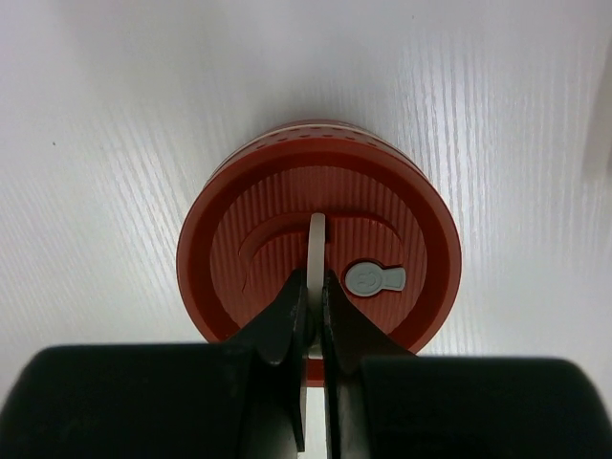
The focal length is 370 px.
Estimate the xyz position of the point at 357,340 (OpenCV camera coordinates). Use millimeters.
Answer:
(10, 23, 79)

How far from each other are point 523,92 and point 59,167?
0.789ft

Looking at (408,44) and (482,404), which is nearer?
(482,404)

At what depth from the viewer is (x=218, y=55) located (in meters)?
0.176

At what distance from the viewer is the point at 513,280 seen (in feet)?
0.722

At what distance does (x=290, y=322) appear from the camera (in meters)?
0.090

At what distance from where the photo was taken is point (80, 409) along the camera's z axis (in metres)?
0.031

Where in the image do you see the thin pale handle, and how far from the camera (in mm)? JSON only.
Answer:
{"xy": [316, 239], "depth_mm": 134}

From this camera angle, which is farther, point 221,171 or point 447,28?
point 447,28

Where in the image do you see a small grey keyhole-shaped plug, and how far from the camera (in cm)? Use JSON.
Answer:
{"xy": [373, 278], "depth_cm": 14.8}

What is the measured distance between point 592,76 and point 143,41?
0.213 metres

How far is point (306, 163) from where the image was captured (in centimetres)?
13.5

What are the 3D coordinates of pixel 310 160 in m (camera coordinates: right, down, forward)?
(0.000, -0.025, 0.134)

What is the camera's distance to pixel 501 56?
0.173 metres

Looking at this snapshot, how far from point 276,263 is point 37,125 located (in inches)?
5.87

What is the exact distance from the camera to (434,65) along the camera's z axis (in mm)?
175

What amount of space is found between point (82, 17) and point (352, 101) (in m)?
0.131

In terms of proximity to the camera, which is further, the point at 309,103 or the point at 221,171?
the point at 309,103

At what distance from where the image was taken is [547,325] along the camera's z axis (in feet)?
0.763

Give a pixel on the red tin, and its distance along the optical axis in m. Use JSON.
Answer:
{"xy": [229, 278], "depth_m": 0.155}
